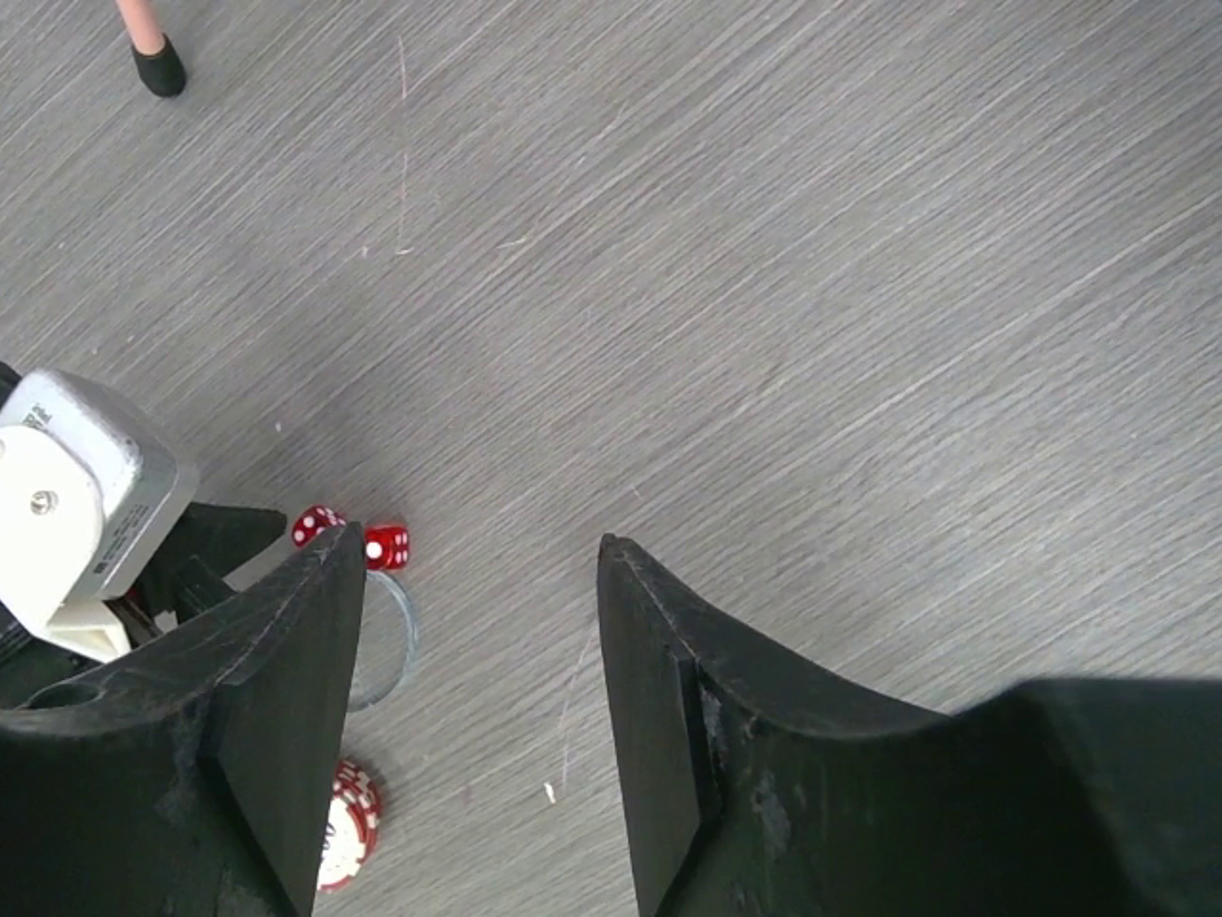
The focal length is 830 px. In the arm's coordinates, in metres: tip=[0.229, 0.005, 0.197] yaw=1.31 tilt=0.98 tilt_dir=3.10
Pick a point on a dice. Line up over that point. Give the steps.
Dice: at (386, 547)
Going straight down, the gripper lands at: (629, 530)
Error right in the image ~ -0.095 m
Error up in the image ~ -0.007 m
Image right, in the arm's axes = (cos(yaw), sin(yaw)) = (cos(1.31), sin(1.31)) = (0.258, 0.966)
Image up, in the arm's axes = (-sin(yaw), cos(yaw)) = (-0.966, 0.258)
Move = error right * image right + error up * image up = -0.095 * (0.258, 0.966) + (-0.007) * (-0.966, 0.258) = (-0.018, -0.094) m
Target = tip + move = (0.229, 0.005) + (-0.018, -0.094) = (0.211, -0.089) m
Length of the move = sqrt((-0.018)**2 + (-0.094)**2) = 0.096 m
Already lined up (within 0.02 m)? 0.096 >= 0.02, so no
